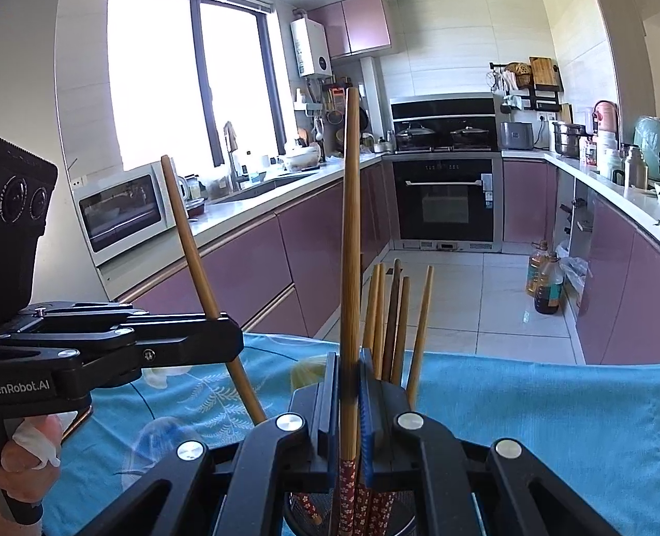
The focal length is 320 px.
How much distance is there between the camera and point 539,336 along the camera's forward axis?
1.344m

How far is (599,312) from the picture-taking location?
35.09 inches

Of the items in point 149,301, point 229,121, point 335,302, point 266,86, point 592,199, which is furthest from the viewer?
point 266,86

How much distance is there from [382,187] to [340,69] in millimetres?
1307

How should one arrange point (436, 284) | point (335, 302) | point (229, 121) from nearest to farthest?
point (229, 121)
point (335, 302)
point (436, 284)

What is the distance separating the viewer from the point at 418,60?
2.328 meters

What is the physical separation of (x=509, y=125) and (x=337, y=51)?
62.06 inches

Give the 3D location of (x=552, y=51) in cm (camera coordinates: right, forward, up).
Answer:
(185.9, 173.4, 189.9)

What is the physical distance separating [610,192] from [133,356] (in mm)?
1239

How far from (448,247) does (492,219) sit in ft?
1.406

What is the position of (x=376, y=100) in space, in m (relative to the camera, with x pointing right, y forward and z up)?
(0.406, 2.618, 1.546)

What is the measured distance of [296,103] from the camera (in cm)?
223.6

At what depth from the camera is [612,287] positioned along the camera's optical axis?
2.521 ft

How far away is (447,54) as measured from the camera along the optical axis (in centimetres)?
218.9

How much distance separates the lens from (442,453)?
0.063m

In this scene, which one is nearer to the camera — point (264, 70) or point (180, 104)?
point (180, 104)

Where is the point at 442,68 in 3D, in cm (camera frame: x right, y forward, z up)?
(95.8, 227.0, 177.9)

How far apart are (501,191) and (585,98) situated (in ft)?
3.267

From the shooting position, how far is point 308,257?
148.5cm

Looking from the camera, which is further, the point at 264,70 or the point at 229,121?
the point at 264,70

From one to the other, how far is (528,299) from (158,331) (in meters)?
1.990

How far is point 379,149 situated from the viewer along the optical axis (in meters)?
2.586

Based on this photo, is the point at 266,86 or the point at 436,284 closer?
the point at 436,284
